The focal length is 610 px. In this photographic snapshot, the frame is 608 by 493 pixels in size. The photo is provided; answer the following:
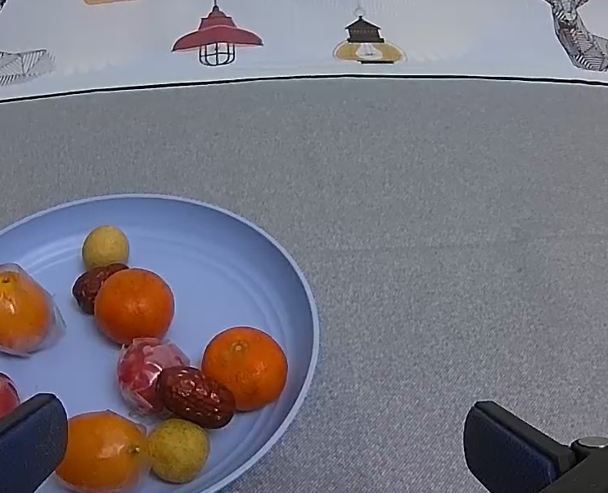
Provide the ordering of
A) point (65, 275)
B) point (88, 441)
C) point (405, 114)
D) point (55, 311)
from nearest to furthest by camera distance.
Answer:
point (88, 441), point (55, 311), point (65, 275), point (405, 114)

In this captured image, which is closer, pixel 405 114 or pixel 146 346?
pixel 146 346

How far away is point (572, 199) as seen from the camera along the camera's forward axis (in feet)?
1.310

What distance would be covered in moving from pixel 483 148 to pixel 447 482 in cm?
27.4

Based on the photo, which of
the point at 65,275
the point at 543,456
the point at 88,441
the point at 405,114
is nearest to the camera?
the point at 543,456

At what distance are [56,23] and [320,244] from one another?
377mm

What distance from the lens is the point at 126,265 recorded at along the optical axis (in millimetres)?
329

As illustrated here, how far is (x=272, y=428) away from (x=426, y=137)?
0.925ft

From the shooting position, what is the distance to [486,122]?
47.0 cm

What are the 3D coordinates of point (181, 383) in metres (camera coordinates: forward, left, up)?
(0.236, 0.049, -0.055)

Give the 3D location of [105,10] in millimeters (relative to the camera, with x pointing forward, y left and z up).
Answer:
(542, 189, 231)

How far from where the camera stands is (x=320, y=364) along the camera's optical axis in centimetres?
29.0

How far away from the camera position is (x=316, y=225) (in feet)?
1.210

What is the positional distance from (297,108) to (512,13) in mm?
286

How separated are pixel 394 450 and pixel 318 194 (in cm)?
18.6

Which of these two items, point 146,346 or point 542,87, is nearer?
point 146,346

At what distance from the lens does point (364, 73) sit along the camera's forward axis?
52.1 centimetres

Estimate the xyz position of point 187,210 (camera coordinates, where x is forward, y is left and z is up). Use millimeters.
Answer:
(339, 65, 20)

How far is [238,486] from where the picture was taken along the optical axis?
239 mm

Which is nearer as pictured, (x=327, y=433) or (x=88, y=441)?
(x=88, y=441)

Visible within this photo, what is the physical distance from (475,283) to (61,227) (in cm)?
23.7

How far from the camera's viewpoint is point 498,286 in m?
0.335

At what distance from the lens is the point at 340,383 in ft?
0.927
